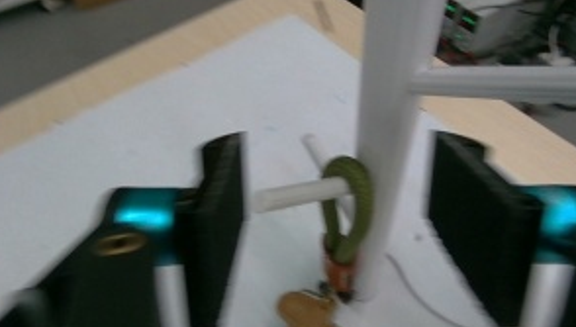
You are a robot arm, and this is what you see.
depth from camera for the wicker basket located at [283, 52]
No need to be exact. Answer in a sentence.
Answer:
This image doesn't seem to have a wicker basket in it.
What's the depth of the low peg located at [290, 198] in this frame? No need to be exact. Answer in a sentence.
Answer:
I'd estimate 0.13 m.
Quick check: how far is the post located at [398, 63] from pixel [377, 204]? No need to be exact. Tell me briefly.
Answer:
Somewhere around 0.07 m.
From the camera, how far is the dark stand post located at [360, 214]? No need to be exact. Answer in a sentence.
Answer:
I can't see the dark stand post here.
